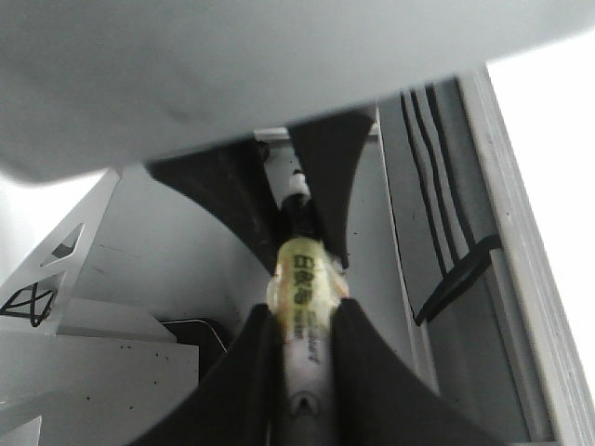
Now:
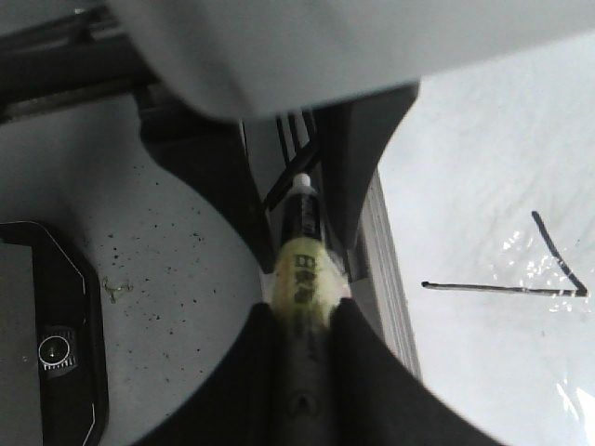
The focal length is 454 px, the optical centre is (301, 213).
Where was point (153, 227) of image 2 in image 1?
hidden
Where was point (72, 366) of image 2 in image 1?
out of view
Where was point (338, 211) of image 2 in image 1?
moved
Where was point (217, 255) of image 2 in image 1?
hidden
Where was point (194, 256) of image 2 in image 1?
hidden
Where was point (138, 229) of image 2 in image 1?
hidden
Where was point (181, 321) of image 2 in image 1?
hidden
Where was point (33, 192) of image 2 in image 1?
[205, 290]
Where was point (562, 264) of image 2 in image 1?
out of view
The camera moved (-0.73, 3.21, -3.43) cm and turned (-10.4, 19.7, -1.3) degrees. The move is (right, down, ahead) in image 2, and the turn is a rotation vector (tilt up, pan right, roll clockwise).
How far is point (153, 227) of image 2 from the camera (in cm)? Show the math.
In image 1: hidden, so can't triangulate
Depth by eye ≈ 106.4 cm
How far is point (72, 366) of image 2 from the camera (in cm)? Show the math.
In image 1: out of view, so can't triangulate
Depth by eye ≈ 79.8 cm
